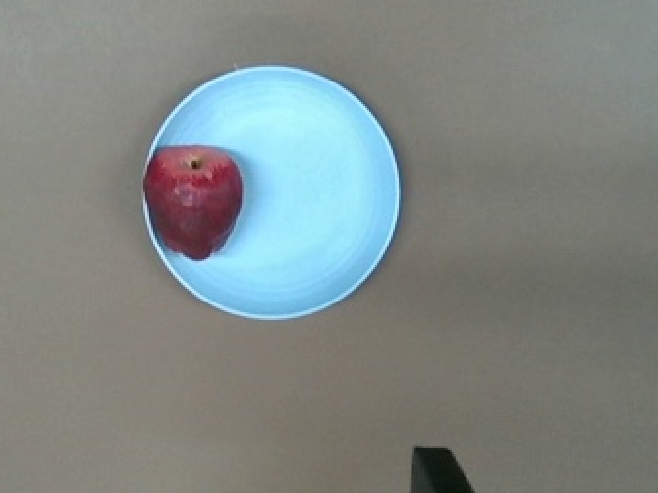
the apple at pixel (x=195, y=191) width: 7.0 centimetres.
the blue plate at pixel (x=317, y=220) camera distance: 61.2 centimetres.
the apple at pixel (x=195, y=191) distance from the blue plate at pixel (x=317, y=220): 11.4 centimetres.
